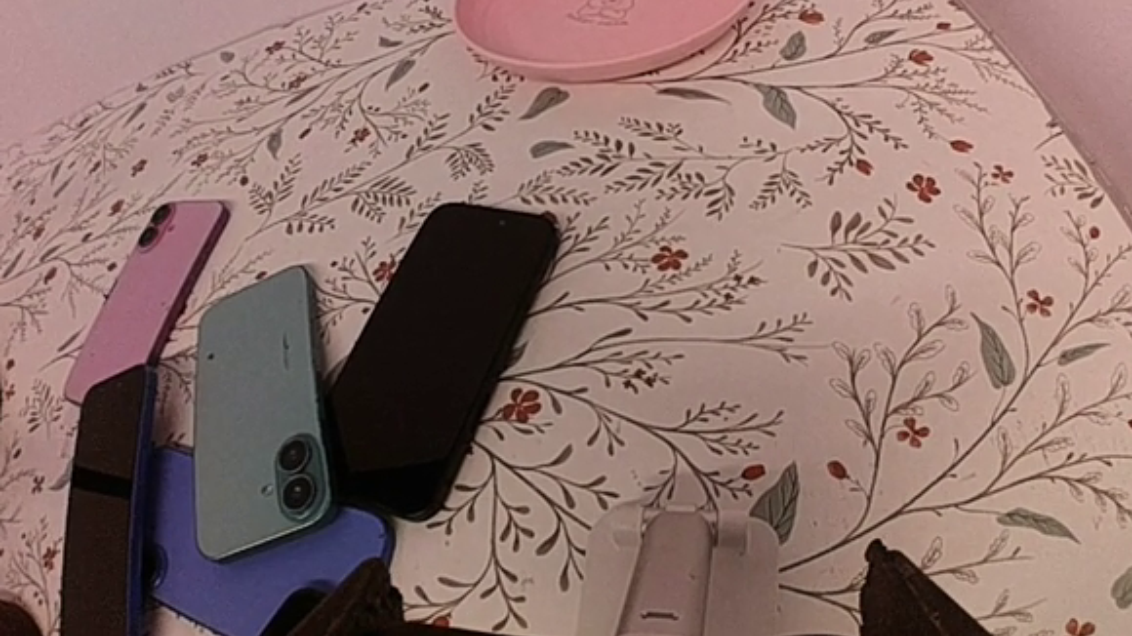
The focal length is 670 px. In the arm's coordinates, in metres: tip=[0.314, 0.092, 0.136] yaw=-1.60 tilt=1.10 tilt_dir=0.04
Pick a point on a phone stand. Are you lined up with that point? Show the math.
Phone stand: pixel (678, 578)
Spot straight below the gripper: (671, 631)
Offset right in the image ~ 0.001 m
Offset up in the image ~ 0.017 m
Image right, in the arm's axes = (cos(yaw), sin(yaw)) = (cos(-1.60), sin(-1.60)) = (-0.029, -1.000)
Image up, in the arm's axes = (-sin(yaw), cos(yaw)) = (1.000, -0.029)
Move = offset right * image right + offset up * image up = 0.001 * (-0.029, -1.000) + 0.017 * (1.000, -0.029) = (0.017, -0.001) m
Goal = tip + move = (0.314, 0.092) + (0.017, -0.001) = (0.331, 0.091) m
Length of the move = sqrt(0.017**2 + (-0.001)**2) = 0.017 m
Lined up (within 0.02 m)? 0.017 < 0.02, so yes
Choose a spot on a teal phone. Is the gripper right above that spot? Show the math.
Teal phone: pixel (262, 467)
Spot straight below the gripper: (671, 631)
Offset right in the image ~ -0.169 m
Offset up in the image ~ 0.062 m
Image right, in the arm's axes = (cos(yaw), sin(yaw)) = (cos(-1.60), sin(-1.60)) = (-0.029, -1.000)
Image up, in the arm's axes = (-sin(yaw), cos(yaw)) = (1.000, -0.029)
Move = offset right * image right + offset up * image up = -0.169 * (-0.029, -1.000) + 0.062 * (1.000, -0.029) = (0.067, 0.167) m
Goal = tip + move = (0.314, 0.092) + (0.067, 0.167) = (0.381, 0.259) m
Length of the move = sqrt(0.067**2 + 0.167**2) = 0.180 m
Lined up (within 0.02 m)? 0.180 >= 0.02, so no
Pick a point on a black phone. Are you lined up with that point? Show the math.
Black phone: pixel (410, 397)
Spot straight below the gripper: (671, 631)
Offset right in the image ~ -0.108 m
Offset up in the image ~ 0.098 m
Image right, in the arm's axes = (cos(yaw), sin(yaw)) = (cos(-1.60), sin(-1.60)) = (-0.029, -1.000)
Image up, in the arm's axes = (-sin(yaw), cos(yaw)) = (1.000, -0.029)
Move = offset right * image right + offset up * image up = -0.108 * (-0.029, -1.000) + 0.098 * (1.000, -0.029) = (0.101, 0.105) m
Goal = tip + move = (0.314, 0.092) + (0.101, 0.105) = (0.415, 0.197) m
Length of the move = sqrt(0.101**2 + 0.105**2) = 0.146 m
Lined up (within 0.02 m)? 0.146 >= 0.02, so no
